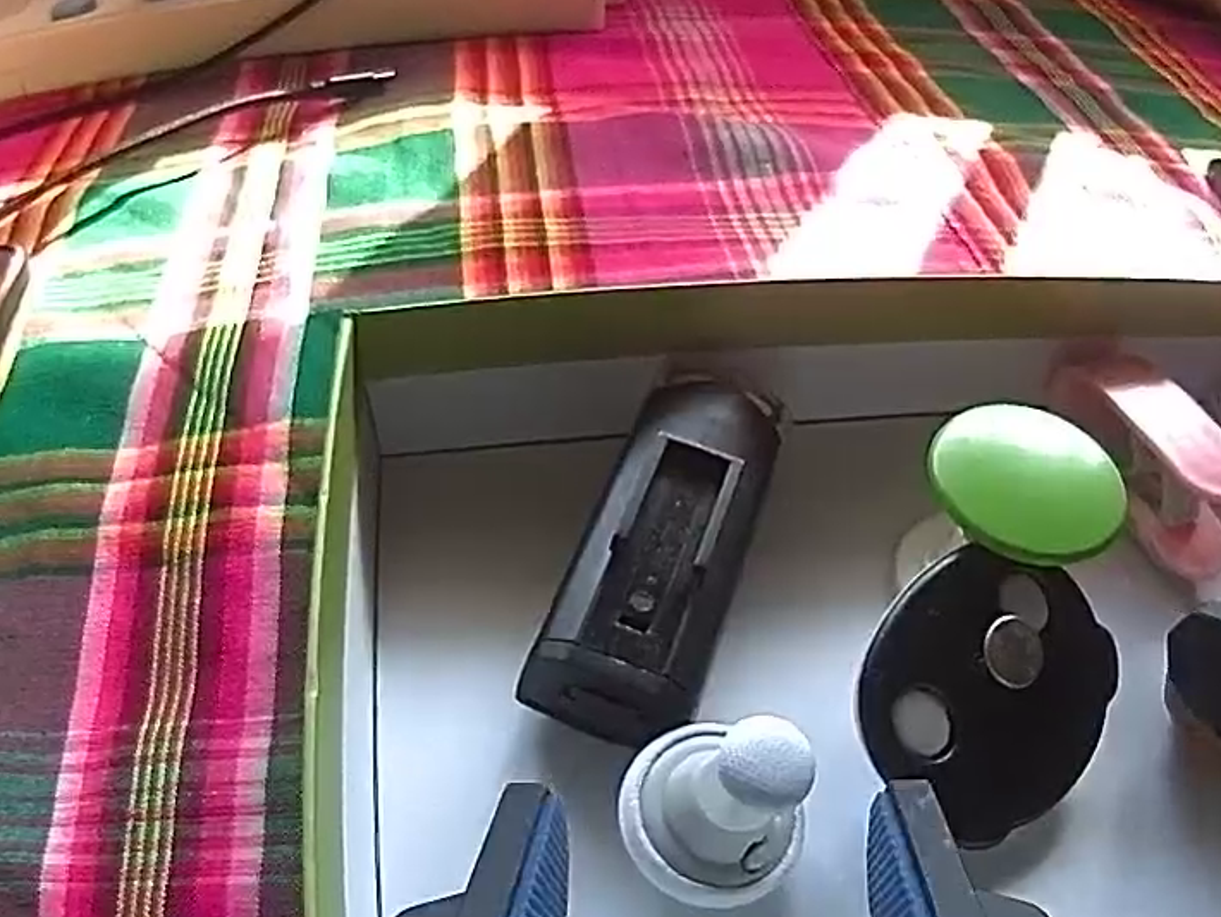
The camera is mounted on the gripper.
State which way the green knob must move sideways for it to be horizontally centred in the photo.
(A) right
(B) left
B
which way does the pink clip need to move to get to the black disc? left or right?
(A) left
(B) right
A
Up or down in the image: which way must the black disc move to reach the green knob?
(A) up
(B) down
A
